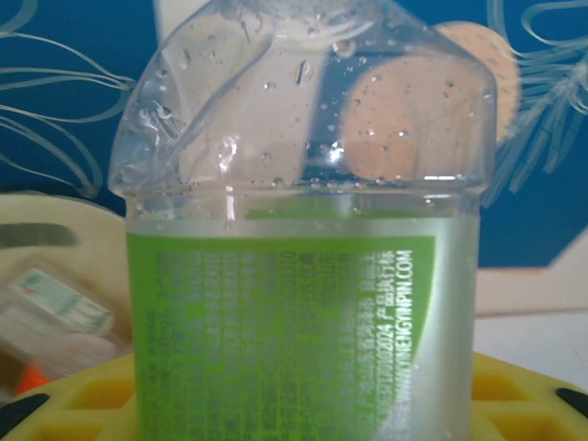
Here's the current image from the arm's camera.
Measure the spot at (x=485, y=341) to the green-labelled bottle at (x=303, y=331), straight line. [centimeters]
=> 65.0
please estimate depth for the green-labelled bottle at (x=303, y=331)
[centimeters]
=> 5.1
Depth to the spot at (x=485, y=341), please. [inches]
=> 23.2
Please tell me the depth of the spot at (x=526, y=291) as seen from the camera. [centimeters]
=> 59.4
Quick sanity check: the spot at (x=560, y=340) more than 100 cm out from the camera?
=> Nope.
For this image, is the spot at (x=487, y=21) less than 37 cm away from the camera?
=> Yep.
